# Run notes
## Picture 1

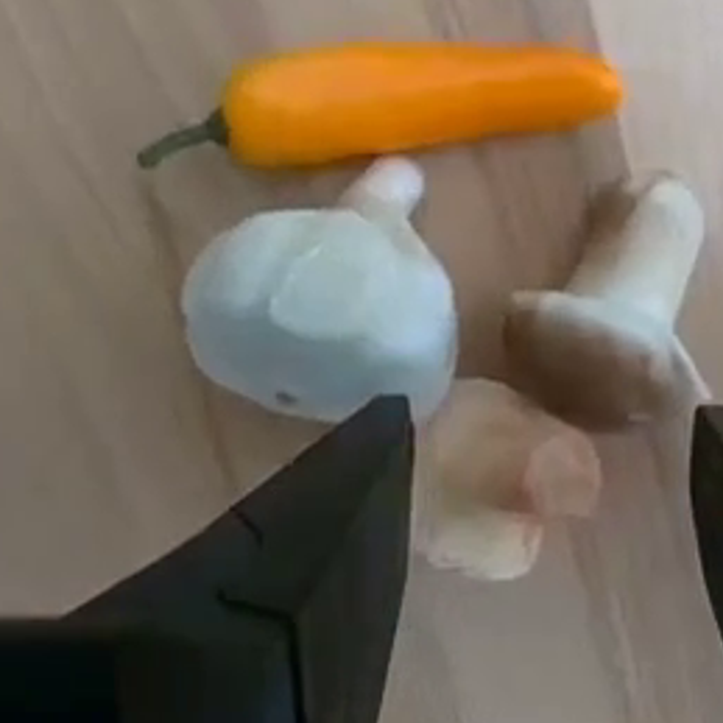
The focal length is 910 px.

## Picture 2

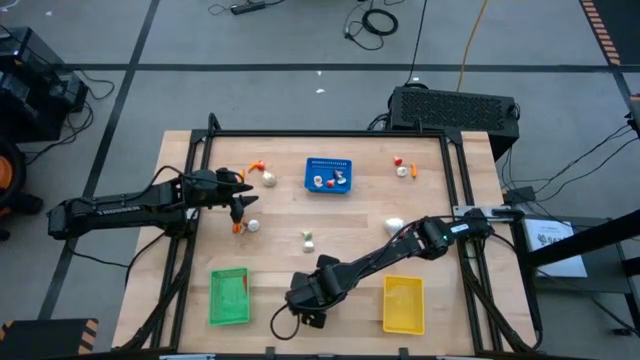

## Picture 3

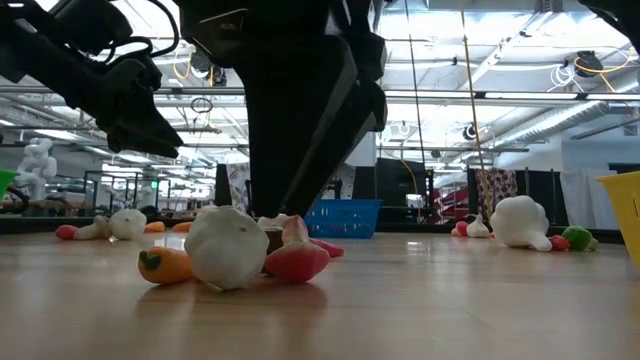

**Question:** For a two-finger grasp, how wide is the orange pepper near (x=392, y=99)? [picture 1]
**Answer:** 0.015 m

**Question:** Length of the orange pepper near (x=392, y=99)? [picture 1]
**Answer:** 0.063 m

